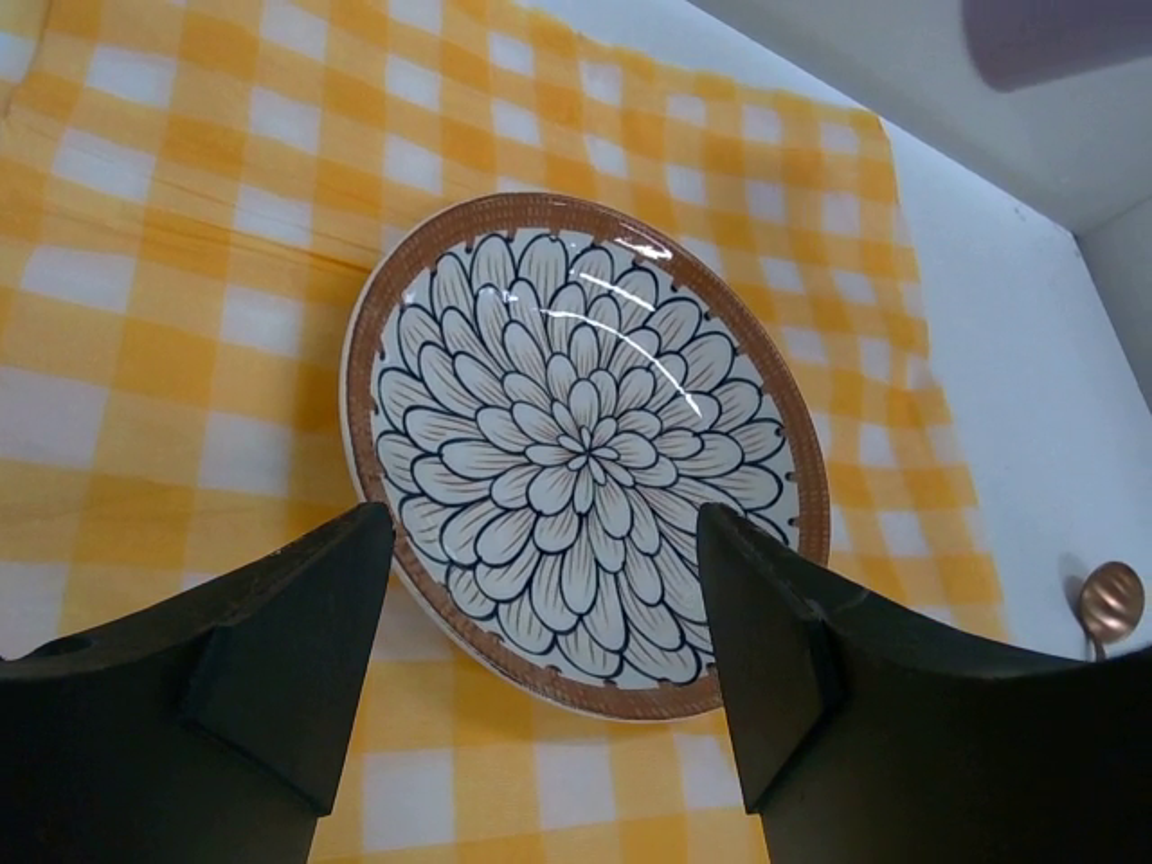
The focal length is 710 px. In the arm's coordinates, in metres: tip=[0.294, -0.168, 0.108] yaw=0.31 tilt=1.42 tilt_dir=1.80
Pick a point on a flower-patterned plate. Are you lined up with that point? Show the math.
Flower-patterned plate: at (558, 386)
Spot straight below the gripper: (441, 603)
Gap right in the picture ≈ 0.047 m
Gap up in the picture ≈ 0.100 m
Picture right, in the arm's axes = (cos(yaw), sin(yaw)) = (cos(0.31), sin(0.31)) = (0.952, 0.305)
Picture up, in the arm's axes = (-sin(yaw), cos(yaw)) = (-0.305, 0.952)
Move = gap right × picture right + gap up × picture up = 0.047 × (0.952, 0.305) + 0.100 × (-0.305, 0.952) = (0.014, 0.110) m
Goal = tip + move = (0.294, -0.168) + (0.014, 0.110) = (0.308, -0.058) m
Distance to move = √(0.014² + 0.110²) = 0.111 m
Lined up (within 0.02 m)? 0.111 ≥ 0.02, so no
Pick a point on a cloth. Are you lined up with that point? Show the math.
Cloth: at (218, 161)
Spot straight below the gripper: (441, 603)
Gap right in the picture ≈ -0.093 m
Gap up in the picture ≈ 0.150 m
Picture right, in the arm's axes = (cos(yaw), sin(yaw)) = (cos(0.31), sin(0.31)) = (0.952, 0.305)
Picture up, in the arm's axes = (-sin(yaw), cos(yaw)) = (-0.305, 0.952)
Move = gap right × picture right + gap up × picture up = -0.093 × (0.952, 0.305) + 0.150 × (-0.305, 0.952) = (-0.134, 0.114) m
Goal = tip + move = (0.294, -0.168) + (-0.134, 0.114) = (0.160, -0.054) m
Distance to move = √((-0.134)² + 0.114²) = 0.176 m
Lined up (within 0.02 m)? 0.176 ≥ 0.02, so no
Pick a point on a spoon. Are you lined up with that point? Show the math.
Spoon: at (1109, 607)
Spot straight below the gripper: (441, 603)
Gap right in the picture ≈ 0.433 m
Gap up in the picture ≈ 0.061 m
Picture right, in the arm's axes = (cos(yaw), sin(yaw)) = (cos(0.31), sin(0.31)) = (0.952, 0.305)
Picture up, in the arm's axes = (-sin(yaw), cos(yaw)) = (-0.305, 0.952)
Move = gap right × picture right + gap up × picture up = 0.433 × (0.952, 0.305) + 0.061 × (-0.305, 0.952) = (0.394, 0.190) m
Goal = tip + move = (0.294, -0.168) + (0.394, 0.190) = (0.688, 0.022) m
Distance to move = √(0.394² + 0.190²) = 0.437 m
Lined up (within 0.02 m)? 0.437 ≥ 0.02, so no
